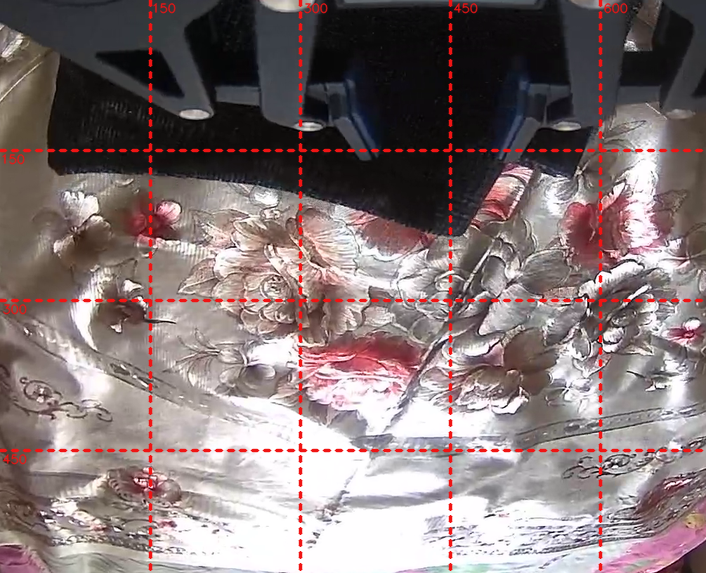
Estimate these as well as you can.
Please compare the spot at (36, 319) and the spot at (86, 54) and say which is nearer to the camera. the spot at (86, 54)
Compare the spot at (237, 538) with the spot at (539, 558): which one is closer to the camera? the spot at (237, 538)
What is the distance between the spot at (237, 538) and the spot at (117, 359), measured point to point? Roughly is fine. approximately 0.35 m
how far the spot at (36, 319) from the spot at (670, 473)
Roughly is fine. approximately 0.71 m
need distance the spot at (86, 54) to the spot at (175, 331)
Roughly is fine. approximately 0.29 m
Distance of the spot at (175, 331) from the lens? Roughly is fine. approximately 0.34 m
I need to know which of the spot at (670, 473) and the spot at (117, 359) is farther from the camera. the spot at (670, 473)
